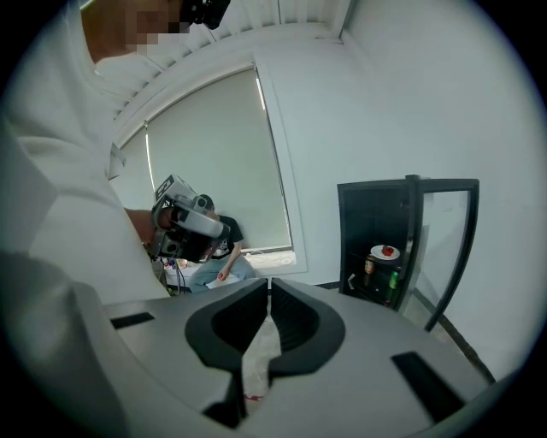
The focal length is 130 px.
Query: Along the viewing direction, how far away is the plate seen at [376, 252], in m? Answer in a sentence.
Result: The z-distance from the camera to the plate seen at [376, 252] is 0.562 metres.
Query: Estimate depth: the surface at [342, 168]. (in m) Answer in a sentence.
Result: From the look of it, the surface at [342, 168] is 0.919 metres from the camera.
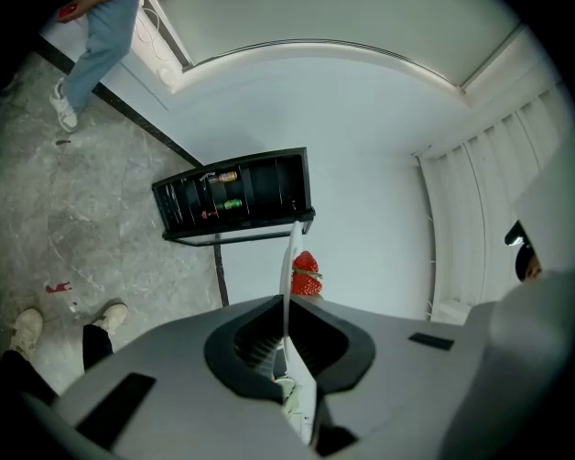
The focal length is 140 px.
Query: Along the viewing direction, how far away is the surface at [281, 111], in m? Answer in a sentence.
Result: The z-distance from the camera to the surface at [281, 111] is 0.738 metres.
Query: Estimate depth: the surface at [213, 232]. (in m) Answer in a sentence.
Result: From the look of it, the surface at [213, 232] is 0.779 metres from the camera.
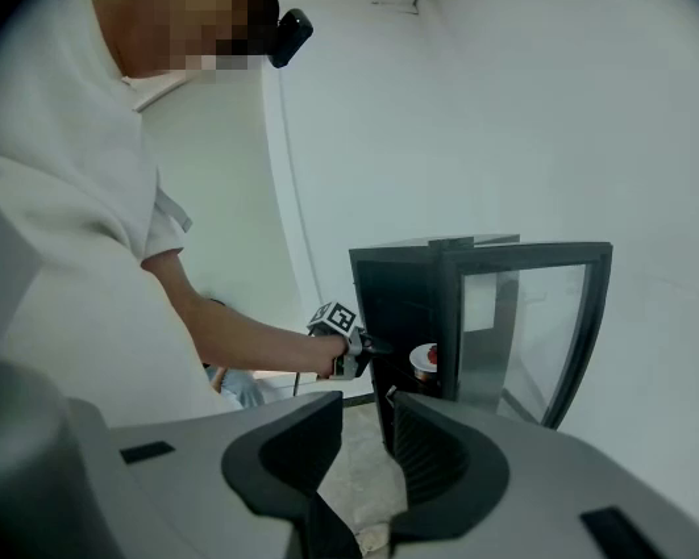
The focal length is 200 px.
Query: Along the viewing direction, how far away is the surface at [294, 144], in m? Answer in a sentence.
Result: The z-distance from the camera to the surface at [294, 144] is 0.874 metres.
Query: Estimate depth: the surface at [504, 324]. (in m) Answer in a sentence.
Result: From the look of it, the surface at [504, 324] is 0.300 metres from the camera.
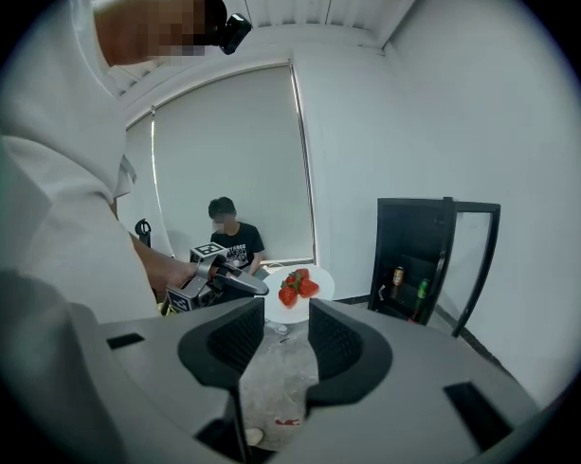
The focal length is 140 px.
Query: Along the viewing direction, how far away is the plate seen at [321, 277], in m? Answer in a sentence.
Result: The z-distance from the camera to the plate seen at [321, 277] is 0.258 metres.
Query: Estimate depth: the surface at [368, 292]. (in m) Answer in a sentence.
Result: From the look of it, the surface at [368, 292] is 1.260 metres from the camera.
